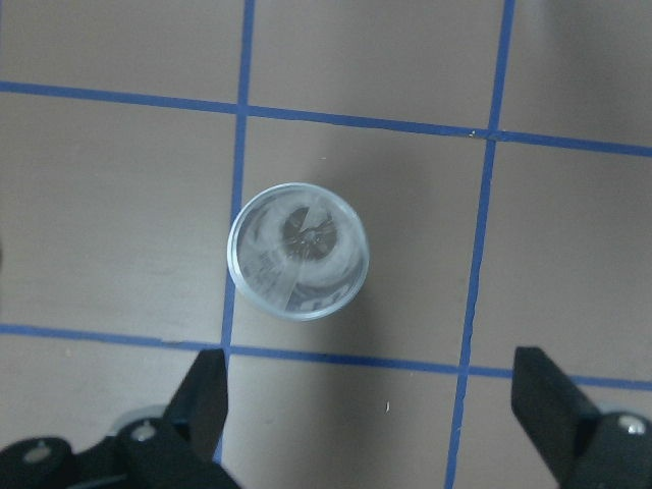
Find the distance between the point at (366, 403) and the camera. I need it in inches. The camera sees the point at (366, 403) at a depth of 18.8 inches.
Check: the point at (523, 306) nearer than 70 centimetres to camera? Yes
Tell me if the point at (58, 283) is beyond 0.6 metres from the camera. No
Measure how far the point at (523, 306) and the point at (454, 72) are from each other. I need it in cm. The segment joining the point at (523, 306) and the point at (454, 72) has a length of 23.7 centimetres.
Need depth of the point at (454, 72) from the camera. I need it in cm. Seen from the camera, the point at (454, 72) lies at a depth of 45.4 centimetres.
